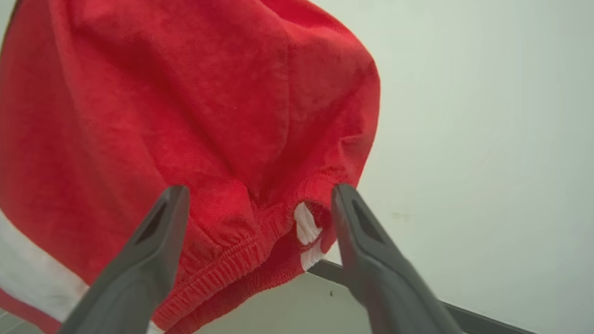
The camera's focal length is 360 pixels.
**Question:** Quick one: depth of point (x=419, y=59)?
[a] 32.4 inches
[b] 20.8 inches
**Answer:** b

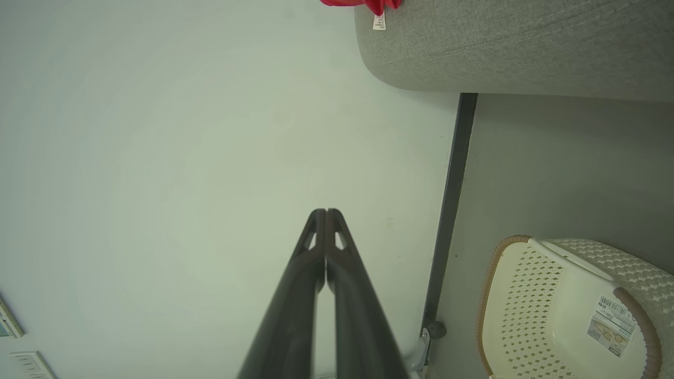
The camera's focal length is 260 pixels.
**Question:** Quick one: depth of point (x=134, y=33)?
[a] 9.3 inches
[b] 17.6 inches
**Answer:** b

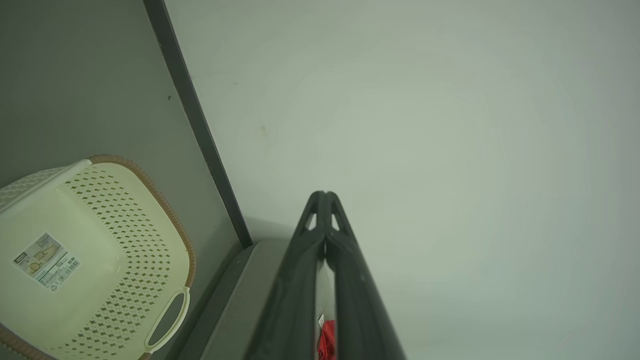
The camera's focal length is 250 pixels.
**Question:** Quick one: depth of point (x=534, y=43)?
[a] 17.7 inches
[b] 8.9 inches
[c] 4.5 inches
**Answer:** a

